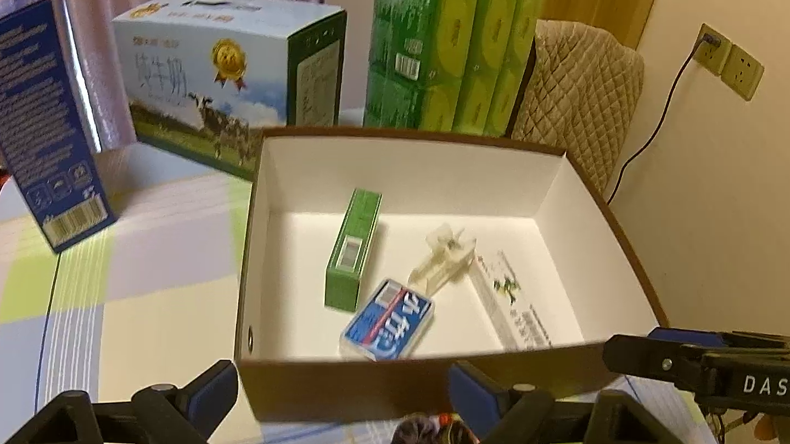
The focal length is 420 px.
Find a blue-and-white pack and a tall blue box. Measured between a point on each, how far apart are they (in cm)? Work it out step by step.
Blue-and-white pack: at (388, 326), depth ≈ 35.0 cm
Tall blue box: at (37, 123), depth ≈ 28.4 cm
Offset in the image plane ≈ 37.3 cm
Depth offset = 35.0 - 28.4 = 6.6 cm
Distance = √(offset in the image plane² + depth offset²) = √(37.3² + 6.6²) = 37.9 cm
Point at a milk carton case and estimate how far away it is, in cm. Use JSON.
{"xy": [229, 85], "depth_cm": 39.1}
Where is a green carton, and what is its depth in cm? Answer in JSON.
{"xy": [355, 249], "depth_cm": 36.4}
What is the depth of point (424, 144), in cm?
39.2
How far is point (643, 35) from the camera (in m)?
0.592
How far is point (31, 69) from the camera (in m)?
0.246
